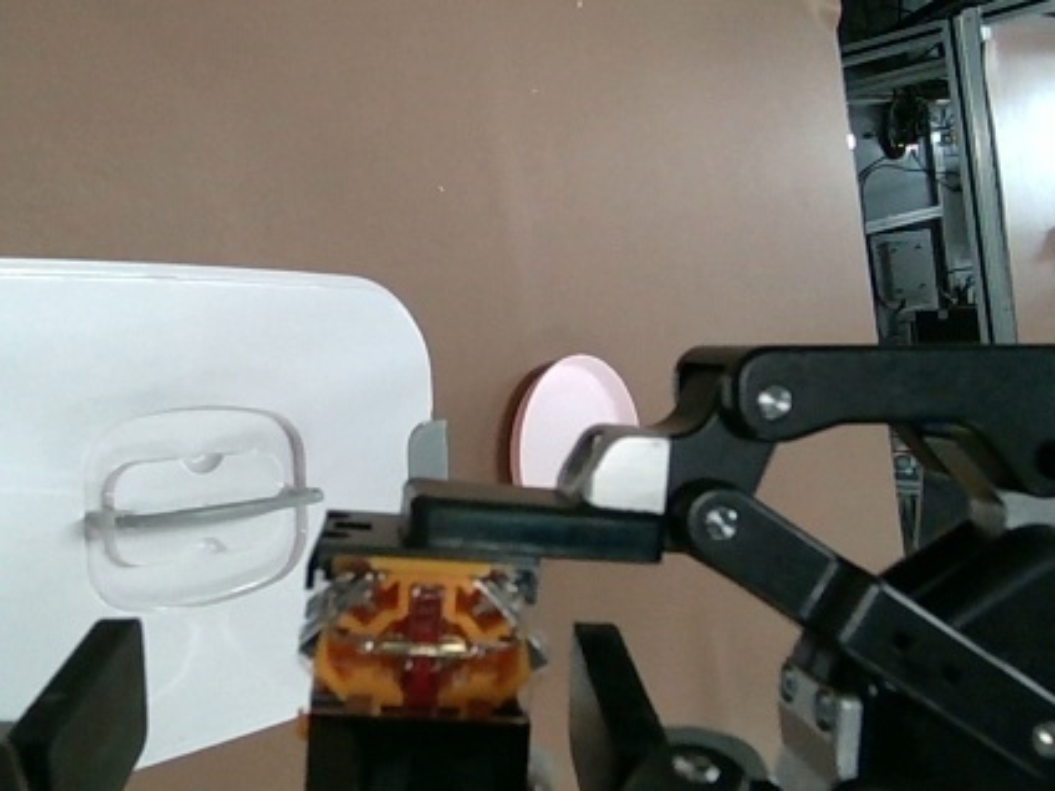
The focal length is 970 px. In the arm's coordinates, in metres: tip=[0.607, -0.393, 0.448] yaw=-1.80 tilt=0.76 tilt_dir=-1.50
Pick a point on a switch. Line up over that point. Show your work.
Switch: pixel (424, 652)
Going straight down, the gripper lands at: (355, 693)
Offset right in the picture ≈ 0.004 m
Offset up in the picture ≈ 0.007 m
Picture right, in the arm's axes = (cos(yaw), sin(yaw)) = (cos(-1.80), sin(-1.80)) = (-0.227, -0.974)
Picture up, in the arm's axes = (-sin(yaw), cos(yaw)) = (0.974, -0.227)
Move = offset right * picture right + offset up * picture up = 0.004 * (-0.227, -0.974) + 0.007 * (0.974, -0.227) = (0.006, -0.005) m
Goal = tip + move = (0.607, -0.393) + (0.006, -0.005) = (0.613, -0.398) m
Distance to move = sqrt(0.006^2 + (-0.005)^2) = 0.008 m
Lined up to begin with (within 0.02 m)? 0.008 < 0.02, so yes
